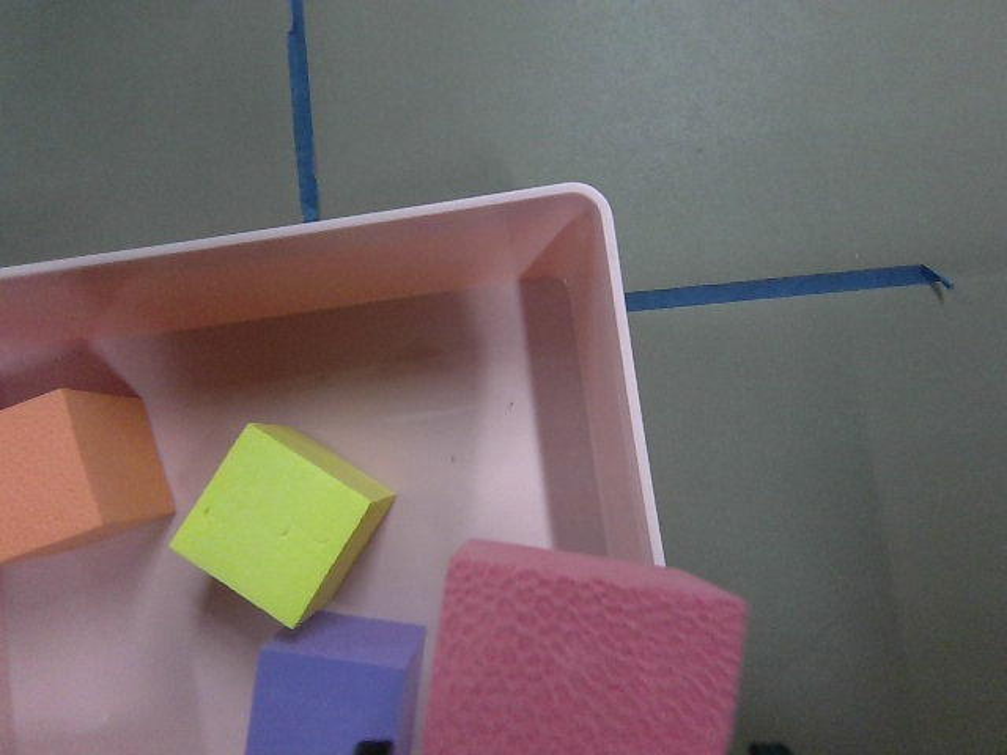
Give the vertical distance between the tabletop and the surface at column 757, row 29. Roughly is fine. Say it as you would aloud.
Zero inches
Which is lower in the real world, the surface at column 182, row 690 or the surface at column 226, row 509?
The surface at column 182, row 690
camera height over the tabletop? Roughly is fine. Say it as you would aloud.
Fourteen inches
